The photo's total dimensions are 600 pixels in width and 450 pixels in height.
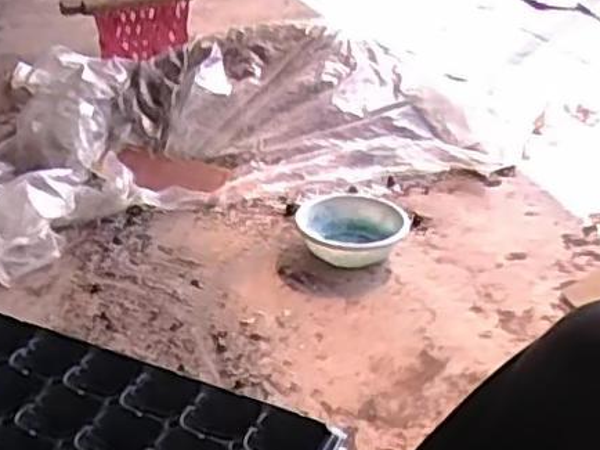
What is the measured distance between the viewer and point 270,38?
6.324ft

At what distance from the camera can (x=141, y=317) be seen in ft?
4.204

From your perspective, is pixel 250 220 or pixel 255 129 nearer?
pixel 250 220

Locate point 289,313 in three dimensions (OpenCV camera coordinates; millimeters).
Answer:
(-16, 145, 1311)

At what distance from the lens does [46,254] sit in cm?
142.9

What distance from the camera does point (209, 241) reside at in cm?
152.7

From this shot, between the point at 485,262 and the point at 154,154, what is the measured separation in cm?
73.2

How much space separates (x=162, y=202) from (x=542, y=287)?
2.412ft

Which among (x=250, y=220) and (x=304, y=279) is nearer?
(x=304, y=279)

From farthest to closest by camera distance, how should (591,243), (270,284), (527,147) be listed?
(527,147), (591,243), (270,284)

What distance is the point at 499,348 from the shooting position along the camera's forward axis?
1.227m

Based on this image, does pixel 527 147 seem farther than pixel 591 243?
Yes

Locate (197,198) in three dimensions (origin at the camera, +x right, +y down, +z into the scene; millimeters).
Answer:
(-202, -49, 1626)

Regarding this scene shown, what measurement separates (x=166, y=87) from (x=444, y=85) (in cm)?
69.7

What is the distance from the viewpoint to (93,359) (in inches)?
28.99

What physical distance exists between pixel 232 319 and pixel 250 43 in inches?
33.14

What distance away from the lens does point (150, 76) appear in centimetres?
188.1

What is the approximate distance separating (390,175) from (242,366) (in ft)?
2.429

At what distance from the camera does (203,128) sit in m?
1.752

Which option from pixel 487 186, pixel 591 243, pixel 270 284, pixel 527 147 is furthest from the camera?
pixel 527 147

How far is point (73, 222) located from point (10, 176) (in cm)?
21.1

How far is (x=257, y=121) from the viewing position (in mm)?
1883

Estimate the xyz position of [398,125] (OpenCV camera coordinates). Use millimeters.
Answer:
(226, -223, 1873)
